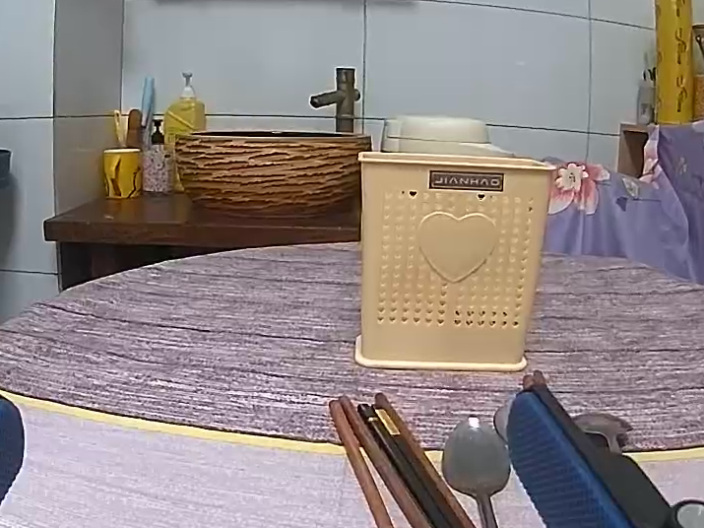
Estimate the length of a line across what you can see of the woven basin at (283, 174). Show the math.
Physical span ~ 14.0 cm
Edges: (273, 132), (273, 213)
Span in pixels = 213 - 132 = 81 px
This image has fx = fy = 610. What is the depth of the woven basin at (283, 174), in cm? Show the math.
Depth = focal length * physical span / span in pixels = 610 * 14.0 / 81 = 105.4 cm
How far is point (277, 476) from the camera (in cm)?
30.1
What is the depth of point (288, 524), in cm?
25.9
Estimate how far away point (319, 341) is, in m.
0.49
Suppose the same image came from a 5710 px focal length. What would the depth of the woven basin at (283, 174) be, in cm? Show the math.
Depth = focal length * physical span / span in pixels = 5710 * 14.0 / 81 = 986.9 cm
